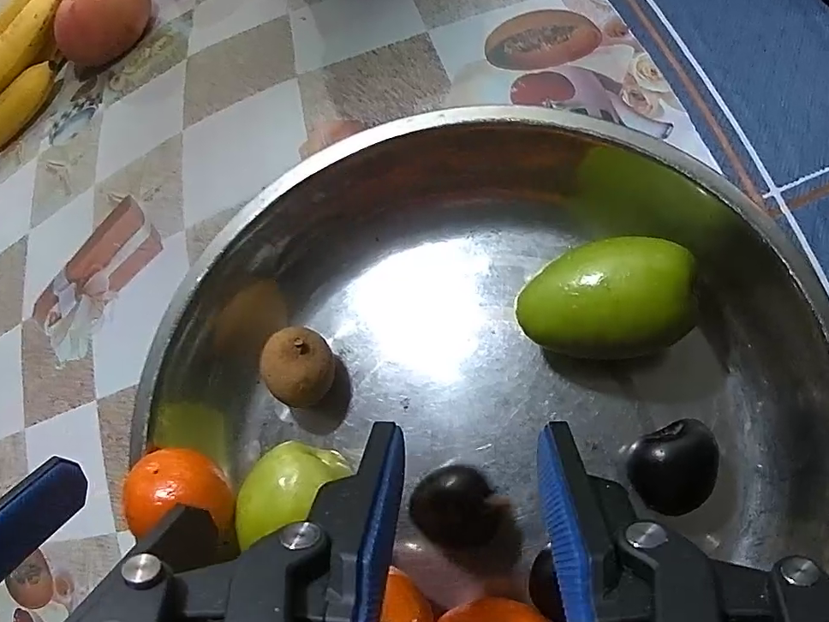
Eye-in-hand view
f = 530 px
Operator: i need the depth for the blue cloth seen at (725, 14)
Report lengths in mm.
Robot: Roughly 210 mm
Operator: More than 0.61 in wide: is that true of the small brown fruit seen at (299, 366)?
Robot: Yes
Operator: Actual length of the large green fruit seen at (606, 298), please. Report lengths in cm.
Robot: Roughly 5 cm
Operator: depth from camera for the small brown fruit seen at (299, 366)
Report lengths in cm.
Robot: Roughly 16 cm
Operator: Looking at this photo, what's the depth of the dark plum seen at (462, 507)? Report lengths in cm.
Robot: Roughly 14 cm
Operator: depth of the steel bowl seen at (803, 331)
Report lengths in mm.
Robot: Roughly 135 mm
